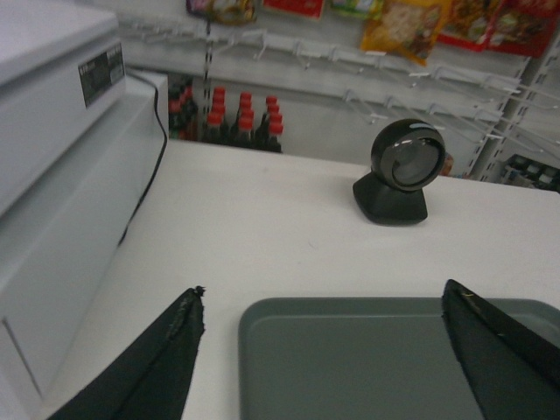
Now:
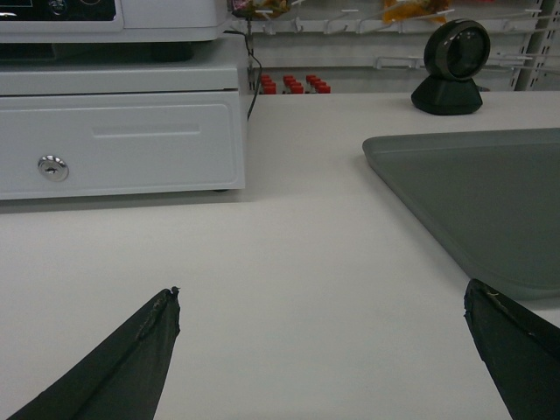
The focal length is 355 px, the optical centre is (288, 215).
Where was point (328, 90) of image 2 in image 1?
[279, 132]
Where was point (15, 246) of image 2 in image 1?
out of view
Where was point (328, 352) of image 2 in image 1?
out of view
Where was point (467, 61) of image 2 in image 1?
[417, 170]
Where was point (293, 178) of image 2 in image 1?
hidden
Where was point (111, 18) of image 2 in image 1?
out of view
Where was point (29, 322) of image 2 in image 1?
out of view
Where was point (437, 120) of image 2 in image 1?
[371, 234]
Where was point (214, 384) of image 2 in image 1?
out of view
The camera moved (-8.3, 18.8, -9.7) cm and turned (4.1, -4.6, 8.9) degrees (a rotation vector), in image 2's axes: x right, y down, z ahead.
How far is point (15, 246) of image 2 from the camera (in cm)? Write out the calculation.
Same point in image 1: out of view, so can't triangulate
Depth ≈ 25.7 cm
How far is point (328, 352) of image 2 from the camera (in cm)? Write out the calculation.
Same point in image 1: out of view, so can't triangulate
Depth ≈ 17.9 cm
